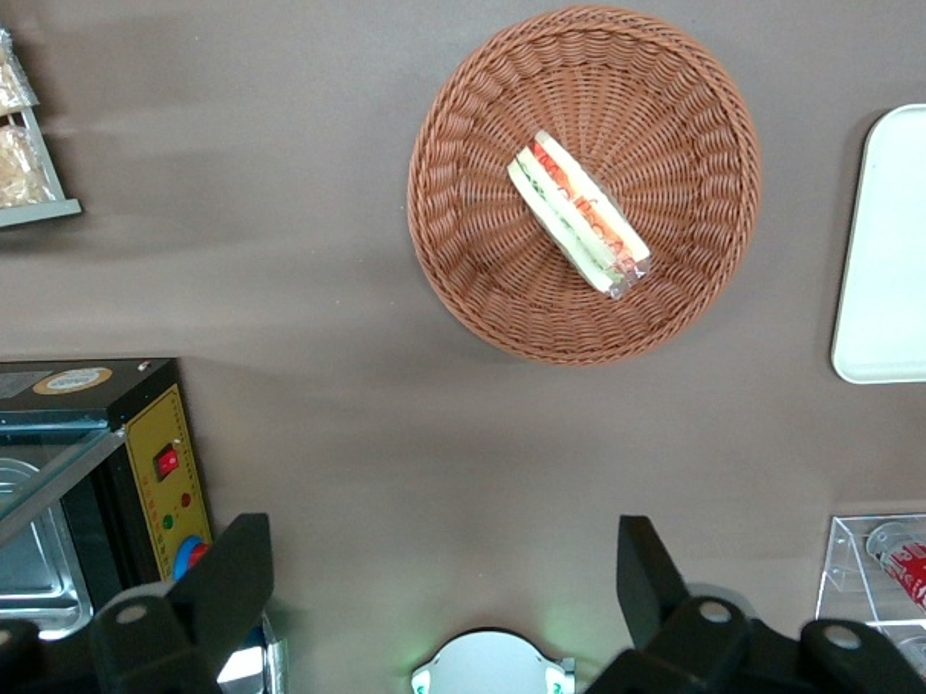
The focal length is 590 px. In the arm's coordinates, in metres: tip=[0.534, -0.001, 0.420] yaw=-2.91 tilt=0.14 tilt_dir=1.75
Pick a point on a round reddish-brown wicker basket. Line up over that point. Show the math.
Round reddish-brown wicker basket: pixel (459, 252)
Spot straight below the gripper: (480, 260)
Offset right in the image ≈ -0.019 m
Offset up in the image ≈ 0.010 m
Image right, in the arm's axes = (cos(yaw), sin(yaw)) = (cos(-2.91), sin(-2.91)) = (-0.973, -0.230)
Image up, in the arm's axes = (-sin(yaw), cos(yaw)) = (0.230, -0.973)
Move = offset right × image right + offset up × image up = -0.019 × (-0.973, -0.230) + 0.010 × (0.230, -0.973) = (0.021, -0.005) m
Target = tip + move = (0.534, -0.001) + (0.021, -0.005) = (0.555, -0.006) m
Length of the move = √(0.021² + (-0.005)²) = 0.022 m
Lined up already (within 0.02 m)? 0.022 ≥ 0.02, so no
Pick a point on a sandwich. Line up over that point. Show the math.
Sandwich: pixel (578, 213)
Spot straight below the gripper: (480, 260)
Offset right in the image ≈ 0.079 m
Offset up in the image ≈ 0.051 m
Image right, in the arm's axes = (cos(yaw), sin(yaw)) = (cos(-2.91), sin(-2.91)) = (-0.973, -0.230)
Image up, in the arm's axes = (-sin(yaw), cos(yaw)) = (0.230, -0.973)
Move = offset right × image right + offset up × image up = 0.079 × (-0.973, -0.230) + 0.051 × (0.230, -0.973) = (-0.065, -0.068) m
Target = tip + move = (0.534, -0.001) + (-0.065, -0.068) = (0.469, -0.069) m
Length of the move = √((-0.065)² + (-0.068)²) = 0.094 m
Lined up already (within 0.02 m)? 0.094 ≥ 0.02, so no
